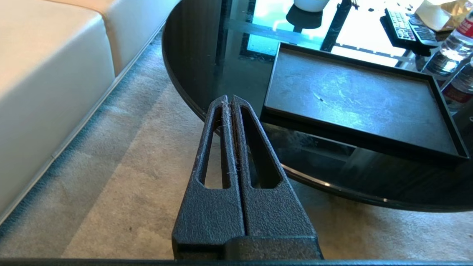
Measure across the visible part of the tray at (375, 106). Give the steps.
Physical span ≈ 35.5 cm
Opposite edges: (269, 83), (454, 124)
Span in the image = sqrt((454 - 269)^2 + (124 - 83)^2) = 189 px
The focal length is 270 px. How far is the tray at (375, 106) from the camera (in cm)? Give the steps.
Depth = focal length * physical span / span in the image = 270 * 35.5 / 189 = 50.7 cm
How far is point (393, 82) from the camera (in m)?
0.608
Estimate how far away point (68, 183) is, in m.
0.885
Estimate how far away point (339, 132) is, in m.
0.500
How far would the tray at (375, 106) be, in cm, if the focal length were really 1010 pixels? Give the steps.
Depth = focal length * physical span / span in the image = 1010 * 35.5 / 189 = 189.7 cm
